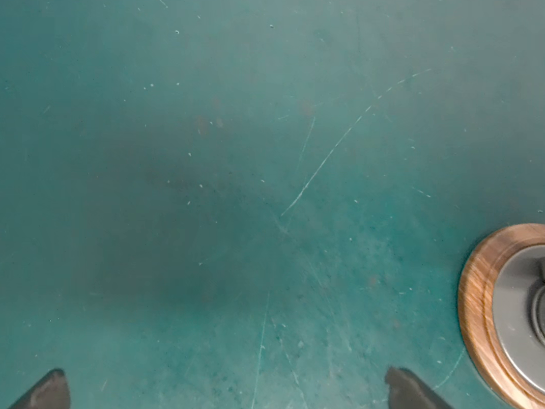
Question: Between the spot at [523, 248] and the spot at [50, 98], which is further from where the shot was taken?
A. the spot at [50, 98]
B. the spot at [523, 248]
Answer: B.

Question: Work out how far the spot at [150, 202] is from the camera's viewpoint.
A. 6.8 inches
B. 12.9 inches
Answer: A.

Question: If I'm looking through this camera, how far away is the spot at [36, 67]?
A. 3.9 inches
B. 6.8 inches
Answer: B.

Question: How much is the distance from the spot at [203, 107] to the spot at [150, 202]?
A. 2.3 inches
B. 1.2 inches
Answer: A.

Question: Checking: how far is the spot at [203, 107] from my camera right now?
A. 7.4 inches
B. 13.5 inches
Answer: A.

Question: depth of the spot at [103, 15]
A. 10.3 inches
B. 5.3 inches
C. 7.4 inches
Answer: C.

